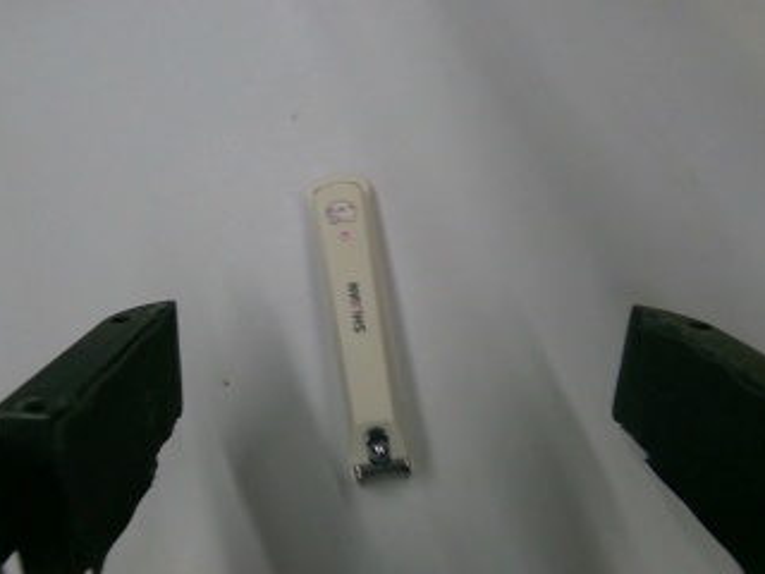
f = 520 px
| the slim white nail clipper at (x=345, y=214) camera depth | 12.4 centimeters |
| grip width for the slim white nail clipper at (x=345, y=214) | 1.1 centimeters |
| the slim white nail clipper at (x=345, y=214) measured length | 6.9 centimeters |
